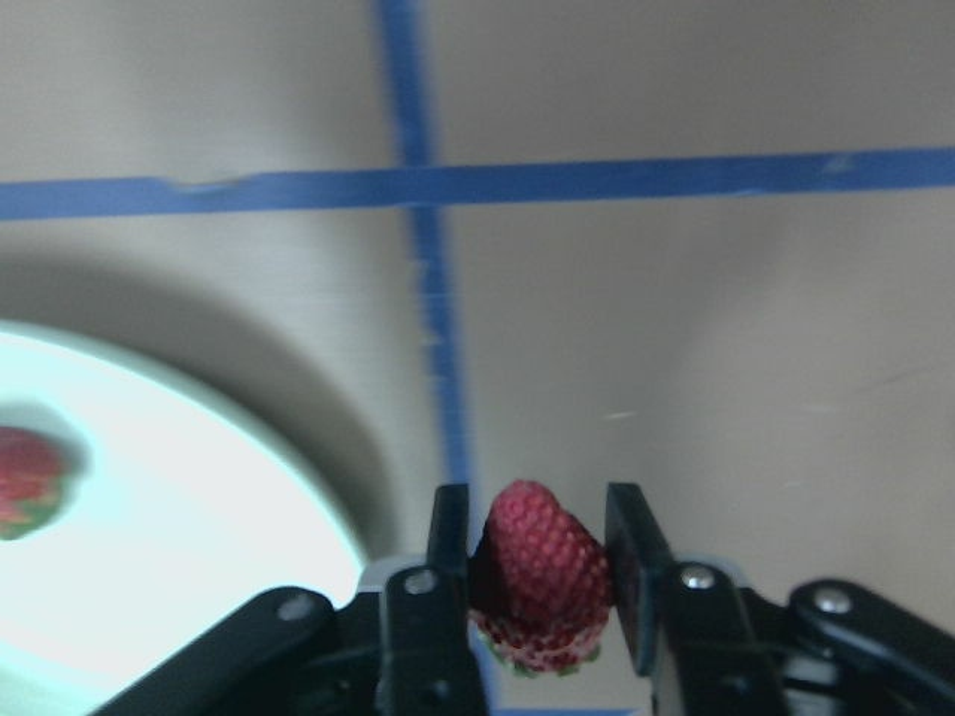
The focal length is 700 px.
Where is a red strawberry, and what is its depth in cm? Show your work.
Location: (539, 575)
Endpoints: (512, 663), (566, 513)
Apparent size = sqrt((566 - 512)**2 + (663 - 513)**2) = 159 px
Actual size ~ 3.0 cm
Depth = focal length * actual size / apparent size = 700 * 3.0 / 159 = 13.2 cm
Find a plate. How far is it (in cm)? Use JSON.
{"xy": [194, 513], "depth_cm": 22.9}
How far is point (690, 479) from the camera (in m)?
0.222
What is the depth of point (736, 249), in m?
0.179
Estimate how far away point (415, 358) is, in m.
0.200
